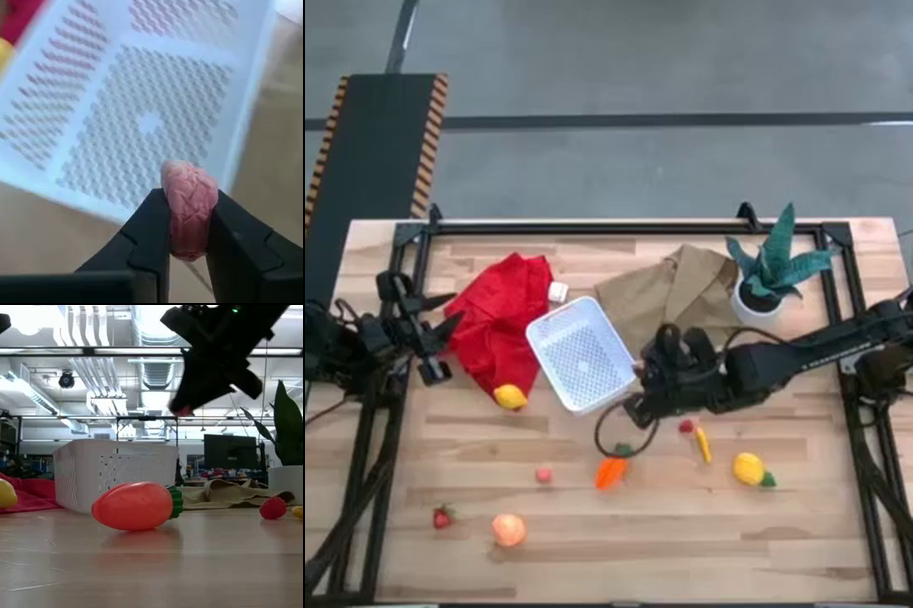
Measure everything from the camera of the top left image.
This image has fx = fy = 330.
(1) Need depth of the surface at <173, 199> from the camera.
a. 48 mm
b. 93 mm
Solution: b
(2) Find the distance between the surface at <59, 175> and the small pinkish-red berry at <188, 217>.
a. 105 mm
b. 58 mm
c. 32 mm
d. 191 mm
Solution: d
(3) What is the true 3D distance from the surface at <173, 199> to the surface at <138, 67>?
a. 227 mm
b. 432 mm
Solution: a
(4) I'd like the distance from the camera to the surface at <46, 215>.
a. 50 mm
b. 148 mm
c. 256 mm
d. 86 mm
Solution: c
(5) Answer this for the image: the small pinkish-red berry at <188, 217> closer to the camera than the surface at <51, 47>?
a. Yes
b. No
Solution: a
